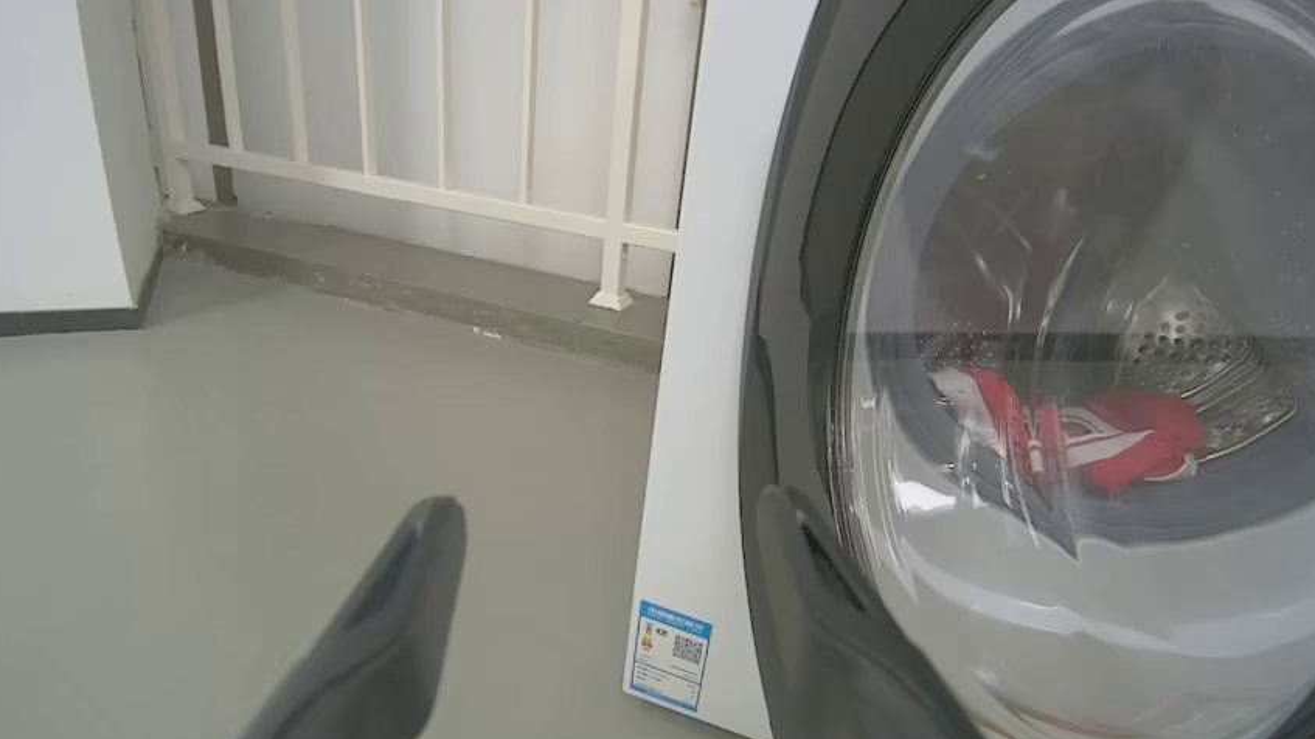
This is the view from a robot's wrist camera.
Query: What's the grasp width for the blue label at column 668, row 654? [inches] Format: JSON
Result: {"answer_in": 2}
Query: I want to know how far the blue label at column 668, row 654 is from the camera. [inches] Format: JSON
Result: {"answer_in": 23}
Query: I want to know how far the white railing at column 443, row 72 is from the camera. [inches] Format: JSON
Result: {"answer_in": 45}
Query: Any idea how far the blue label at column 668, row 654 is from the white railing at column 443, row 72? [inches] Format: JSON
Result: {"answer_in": 36}
